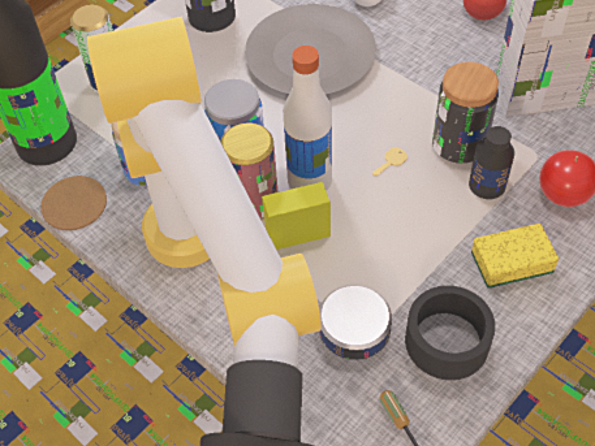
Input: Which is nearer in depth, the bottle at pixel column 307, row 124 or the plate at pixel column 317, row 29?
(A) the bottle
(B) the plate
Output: A
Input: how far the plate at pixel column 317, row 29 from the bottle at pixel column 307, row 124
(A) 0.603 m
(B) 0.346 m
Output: B
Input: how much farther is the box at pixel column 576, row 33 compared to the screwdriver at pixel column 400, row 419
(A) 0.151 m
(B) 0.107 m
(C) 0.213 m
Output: A
